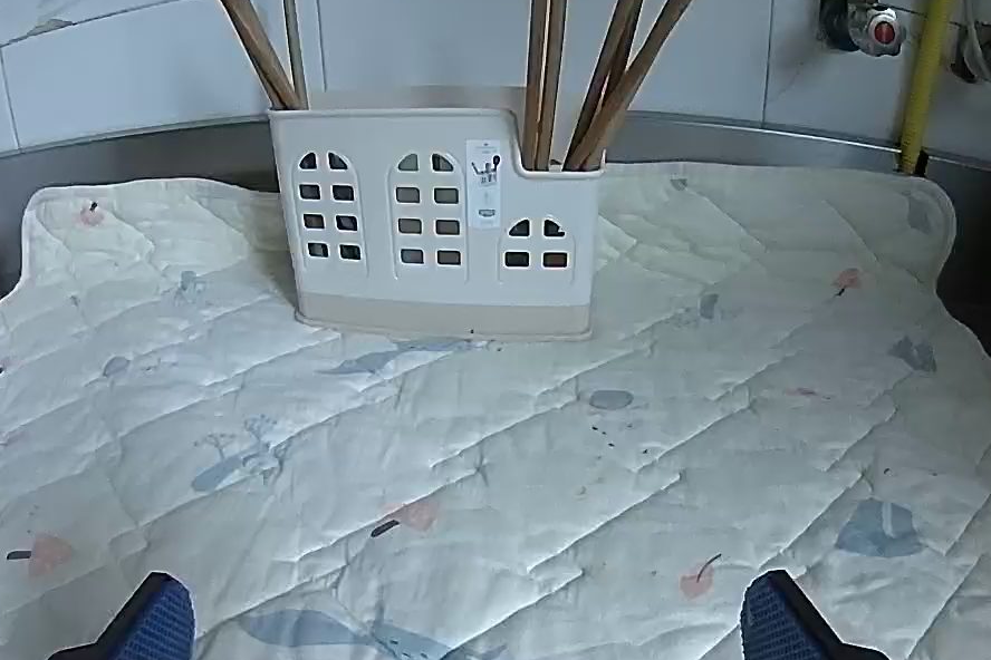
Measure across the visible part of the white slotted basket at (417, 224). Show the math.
Actual span ~ 18.8 cm
Edge pixels: (284, 209), (598, 214)
Span in the image = sqrt((598 - 284)**2 + (214 - 209)**2) = 314 px
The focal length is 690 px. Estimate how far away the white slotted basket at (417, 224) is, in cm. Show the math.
Distance = focal length * actual span / span in the image = 690 * 18.8 / 314 = 41.3 cm
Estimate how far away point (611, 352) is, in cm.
40.3
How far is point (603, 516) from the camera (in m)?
0.294
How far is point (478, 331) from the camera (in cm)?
42.2
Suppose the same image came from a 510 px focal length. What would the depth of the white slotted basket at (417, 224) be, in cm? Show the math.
Distance = focal length * actual span / span in the image = 510 * 18.8 / 314 = 30.5 cm
